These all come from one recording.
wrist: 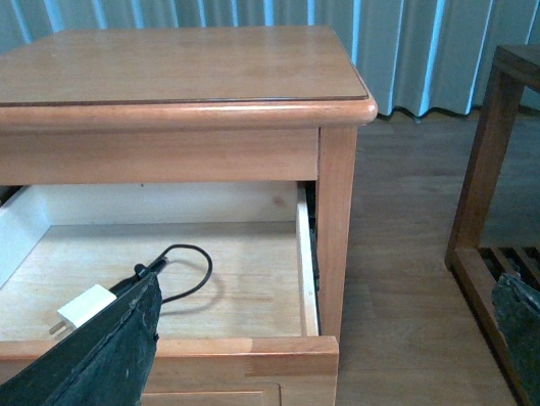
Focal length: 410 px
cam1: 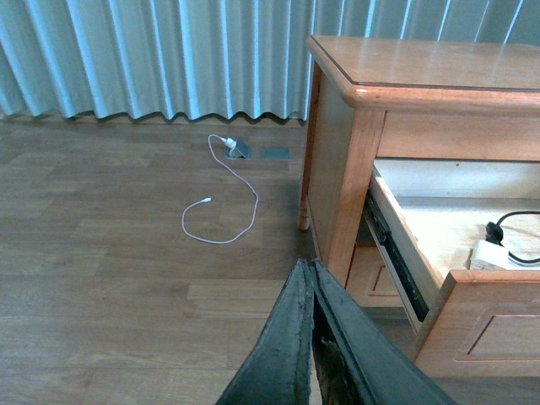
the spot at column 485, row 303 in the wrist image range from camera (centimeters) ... 73.3
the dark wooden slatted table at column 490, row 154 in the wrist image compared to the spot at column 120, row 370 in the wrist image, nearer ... spot at column 120, row 370 in the wrist image
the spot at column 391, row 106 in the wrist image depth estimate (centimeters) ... 163.2
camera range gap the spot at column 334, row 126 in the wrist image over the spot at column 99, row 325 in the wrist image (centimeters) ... 31.0
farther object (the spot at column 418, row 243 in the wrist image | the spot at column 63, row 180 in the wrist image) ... spot at column 418, row 243 in the wrist image
